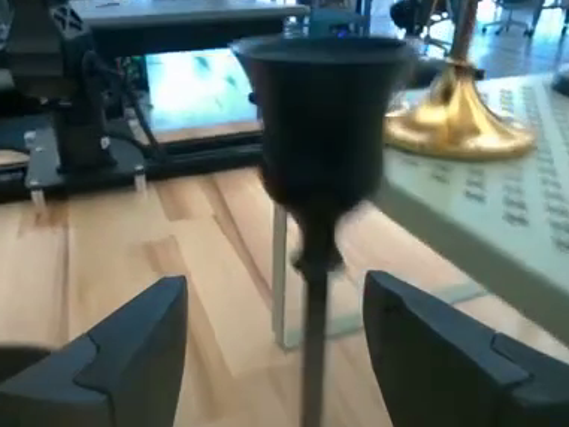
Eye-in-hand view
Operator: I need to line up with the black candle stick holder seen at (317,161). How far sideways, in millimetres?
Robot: About 4 millimetres right, I think.
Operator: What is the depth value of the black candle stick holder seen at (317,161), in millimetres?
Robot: 84 millimetres or so.
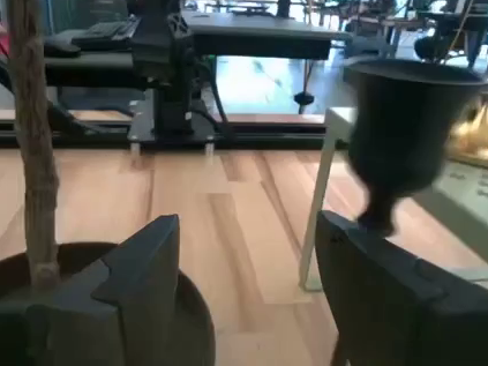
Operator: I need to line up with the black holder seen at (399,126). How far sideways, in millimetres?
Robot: About 34 millimetres right, I think.
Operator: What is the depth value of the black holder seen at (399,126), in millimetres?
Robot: 90 millimetres or so.
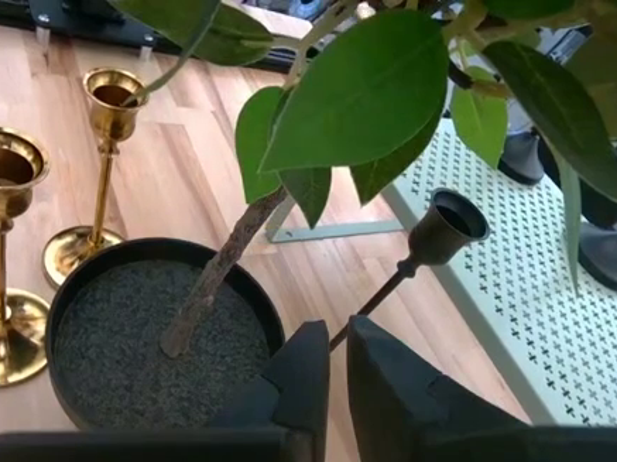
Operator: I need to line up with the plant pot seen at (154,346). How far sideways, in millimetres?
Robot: About 85 millimetres left, I think.
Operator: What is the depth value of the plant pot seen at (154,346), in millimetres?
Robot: 240 millimetres or so.
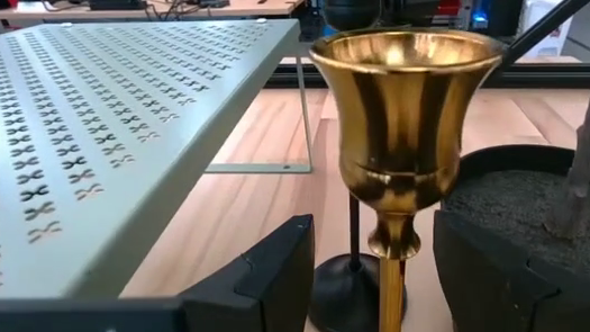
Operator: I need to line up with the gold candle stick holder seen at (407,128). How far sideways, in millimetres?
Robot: About 3 millimetres right, I think.
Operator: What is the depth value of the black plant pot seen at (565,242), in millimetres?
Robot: 172 millimetres or so.
